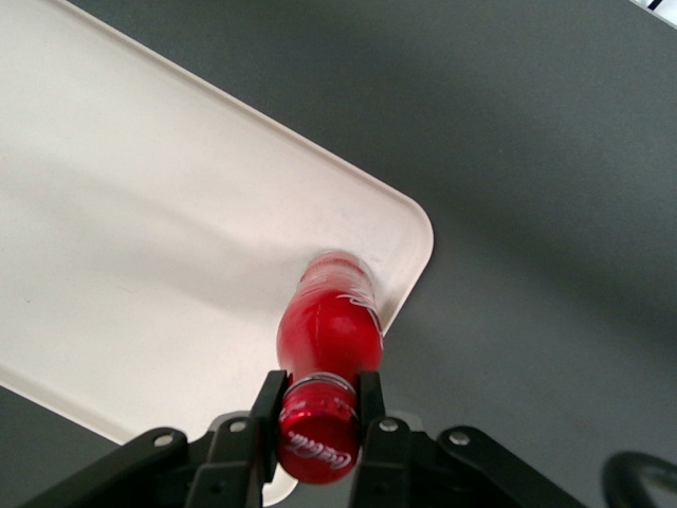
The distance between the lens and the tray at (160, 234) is 29.7 cm.
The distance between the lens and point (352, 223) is 30.1 cm.
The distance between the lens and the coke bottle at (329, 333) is 16.0 cm.
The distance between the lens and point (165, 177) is 29.3 cm.
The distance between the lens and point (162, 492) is 9.7 cm.
